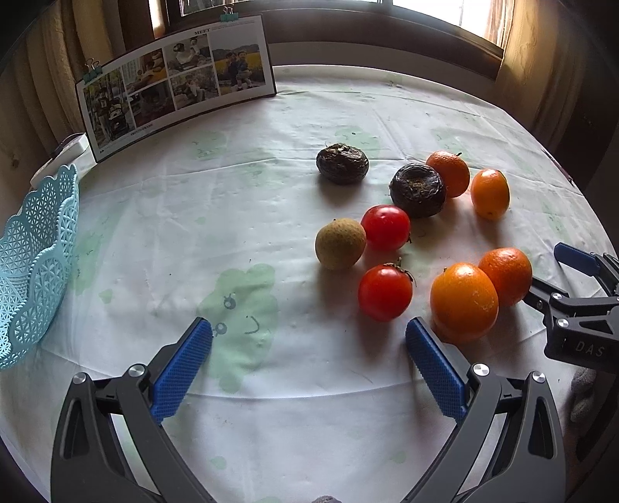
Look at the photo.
<question>Compute the depth of the family photo collage board at (178, 83) in camera coordinates. A rough figure will do.</question>
<answer>23 cm.</answer>
<question>What's the camera depth reading for the spot at (144, 92)? A rough figure will do.</question>
<answer>21 cm.</answer>
<question>i need the depth for the spot at (318, 50)
A rough figure will do.</question>
<answer>49 cm.</answer>
<question>Is the spot at (349, 183) less than 34 cm out from the lens?</question>
<answer>Yep.</answer>
<question>Tell me if the spot at (466, 236) is farther away than the spot at (315, 163).</question>
<answer>Nope.</answer>
<question>What's the depth to the spot at (466, 87)? A rough figure will do.</question>
<answer>54 cm.</answer>
